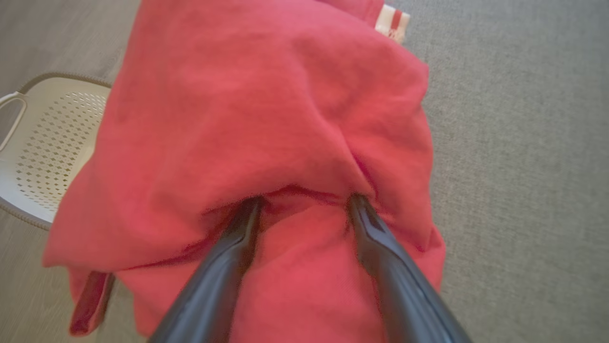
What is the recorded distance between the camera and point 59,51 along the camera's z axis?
0.56 meters

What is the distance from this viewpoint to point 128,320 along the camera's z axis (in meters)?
0.12

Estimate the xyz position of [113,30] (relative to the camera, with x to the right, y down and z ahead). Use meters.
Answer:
(-0.492, -0.387, 0.569)

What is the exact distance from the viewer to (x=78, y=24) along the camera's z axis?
0.58 metres

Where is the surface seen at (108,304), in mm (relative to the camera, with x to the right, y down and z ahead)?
(-112, 70, 126)

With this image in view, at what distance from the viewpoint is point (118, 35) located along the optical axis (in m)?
0.57

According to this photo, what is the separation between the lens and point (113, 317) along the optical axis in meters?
0.12

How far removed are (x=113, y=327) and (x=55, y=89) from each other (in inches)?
19.71

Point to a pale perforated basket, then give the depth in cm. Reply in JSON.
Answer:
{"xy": [47, 152], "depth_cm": 41.2}

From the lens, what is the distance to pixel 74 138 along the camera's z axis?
449 millimetres

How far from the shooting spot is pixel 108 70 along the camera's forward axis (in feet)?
1.79

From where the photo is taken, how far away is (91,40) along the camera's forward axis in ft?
1.86

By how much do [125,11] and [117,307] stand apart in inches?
30.80

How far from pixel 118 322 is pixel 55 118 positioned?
51.2 cm
